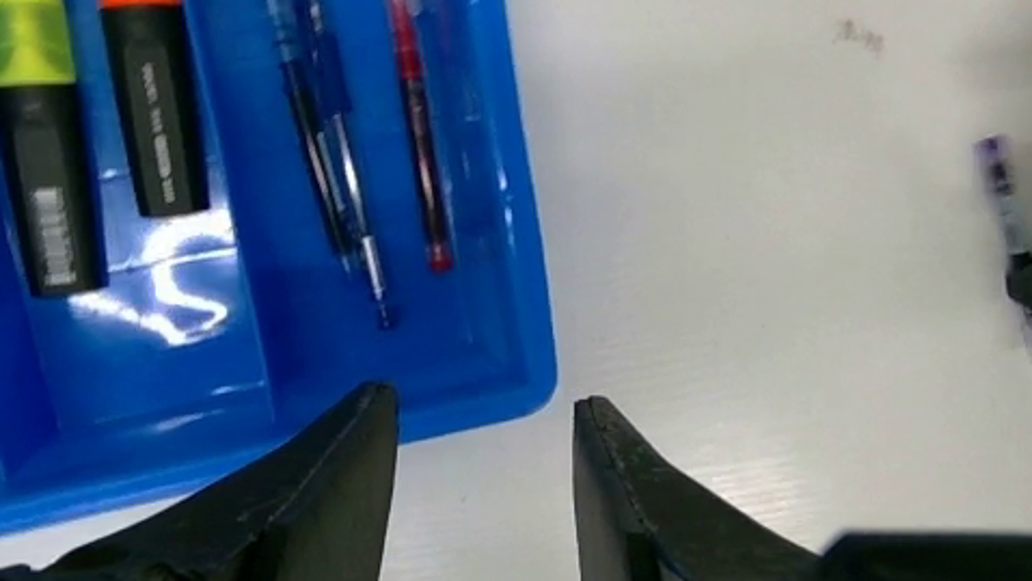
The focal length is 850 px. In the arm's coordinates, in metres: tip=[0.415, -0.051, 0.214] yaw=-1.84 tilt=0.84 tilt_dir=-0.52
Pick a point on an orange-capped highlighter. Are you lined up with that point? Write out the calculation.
Orange-capped highlighter: pixel (141, 57)
Going straight down, the gripper lands at: (369, 315)
Gap right in the picture ≈ -0.079 m
Gap up in the picture ≈ 0.092 m
Picture right, in the arm's axes = (cos(yaw), sin(yaw)) = (cos(-1.84), sin(-1.84)) = (-0.266, -0.964)
Picture up, in the arm's axes = (-sin(yaw), cos(yaw)) = (0.964, -0.266)
Move = gap right * picture right + gap up * picture up = -0.079 * (-0.266, -0.964) + 0.092 * (0.964, -0.266) = (0.110, 0.052) m
Target = tip + move = (0.415, -0.051) + (0.110, 0.052) = (0.525, 0.001) m
Distance to move = sqrt(0.110^2 + 0.052^2) = 0.122 m
Lined up (within 0.02 m)? 0.122 >= 0.02, so no
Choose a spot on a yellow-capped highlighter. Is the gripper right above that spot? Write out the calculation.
Yellow-capped highlighter: pixel (39, 143)
Going straight down, the gripper lands at: (369, 315)
Gap right in the picture ≈ -0.113 m
Gap up in the picture ≈ 0.062 m
Picture right, in the arm's axes = (cos(yaw), sin(yaw)) = (cos(-1.84), sin(-1.84)) = (-0.266, -0.964)
Picture up, in the arm's axes = (-sin(yaw), cos(yaw)) = (0.964, -0.266)
Move = gap right * picture right + gap up * picture up = -0.113 * (-0.266, -0.964) + 0.062 * (0.964, -0.266) = (0.090, 0.092) m
Target = tip + move = (0.415, -0.051) + (0.090, 0.092) = (0.505, 0.041) m
Distance to move = sqrt(0.090^2 + 0.092^2) = 0.129 m
Lined up (within 0.02 m)? 0.129 >= 0.02, so no
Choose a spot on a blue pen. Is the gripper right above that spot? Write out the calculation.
Blue pen: pixel (331, 106)
Going straight down, the gripper lands at: (369, 315)
Gap right in the picture ≈ -0.015 m
Gap up in the picture ≈ 0.080 m
Picture right, in the arm's axes = (cos(yaw), sin(yaw)) = (cos(-1.84), sin(-1.84)) = (-0.266, -0.964)
Picture up, in the arm's axes = (-sin(yaw), cos(yaw)) = (0.964, -0.266)
Move = gap right * picture right + gap up * picture up = -0.015 * (-0.266, -0.964) + 0.080 * (0.964, -0.266) = (0.081, -0.007) m
Target = tip + move = (0.415, -0.051) + (0.081, -0.007) = (0.496, -0.058) m
Distance to move = sqrt(0.081^2 + (-0.007)^2) = 0.081 m
Lined up (within 0.02 m)? 0.081 >= 0.02, so no
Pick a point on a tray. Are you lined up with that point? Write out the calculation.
Tray: pixel (497, 219)
Going straight down, the gripper lands at: (369, 315)
Gap right in the picture ≈ 0.032 m
Gap up in the picture ≈ 0.037 m
Picture right, in the arm's axes = (cos(yaw), sin(yaw)) = (cos(-1.84), sin(-1.84)) = (-0.266, -0.964)
Picture up, in the arm's axes = (-sin(yaw), cos(yaw)) = (0.964, -0.266)
Move = gap right * picture right + gap up * picture up = 0.032 * (-0.266, -0.964) + 0.037 * (0.964, -0.266) = (0.027, -0.041) m
Target = tip + move = (0.415, -0.051) + (0.027, -0.041) = (0.442, -0.092) m
Distance to move = sqrt(0.027^2 + (-0.041)^2) = 0.049 m
Lined up (within 0.02 m)? 0.049 >= 0.02, so no
